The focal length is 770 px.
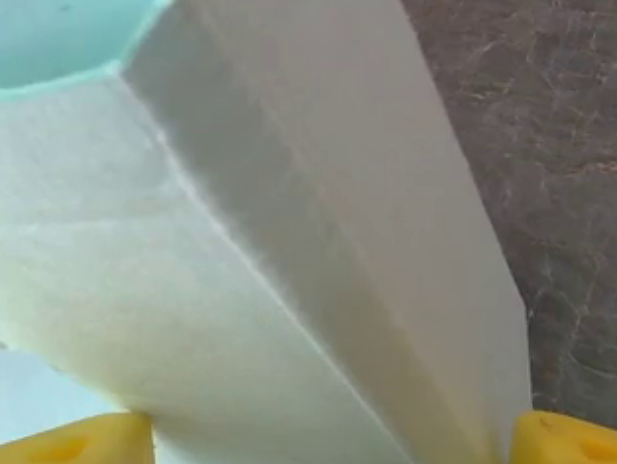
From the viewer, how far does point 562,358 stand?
232 mm

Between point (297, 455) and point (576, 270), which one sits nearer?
point (297, 455)

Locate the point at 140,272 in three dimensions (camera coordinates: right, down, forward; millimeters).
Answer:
(-14, 3, 64)

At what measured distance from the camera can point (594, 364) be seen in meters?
0.23

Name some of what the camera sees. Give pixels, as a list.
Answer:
- box (223, 166)

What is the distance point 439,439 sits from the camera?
0.302 feet

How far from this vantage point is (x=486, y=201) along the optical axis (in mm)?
259

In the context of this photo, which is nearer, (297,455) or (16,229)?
(16,229)

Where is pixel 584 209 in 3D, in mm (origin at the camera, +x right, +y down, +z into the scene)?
(87, -7, 240)

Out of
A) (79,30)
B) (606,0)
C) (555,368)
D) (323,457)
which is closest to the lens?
(79,30)

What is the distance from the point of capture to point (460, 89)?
277 millimetres

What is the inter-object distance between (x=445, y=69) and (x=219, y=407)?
219 mm

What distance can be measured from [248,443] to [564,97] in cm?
19.6

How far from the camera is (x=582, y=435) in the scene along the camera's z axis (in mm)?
85

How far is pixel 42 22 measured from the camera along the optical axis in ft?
0.21

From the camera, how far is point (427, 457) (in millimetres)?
91

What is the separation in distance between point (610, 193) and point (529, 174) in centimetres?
2.7

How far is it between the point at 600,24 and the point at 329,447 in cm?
21.3
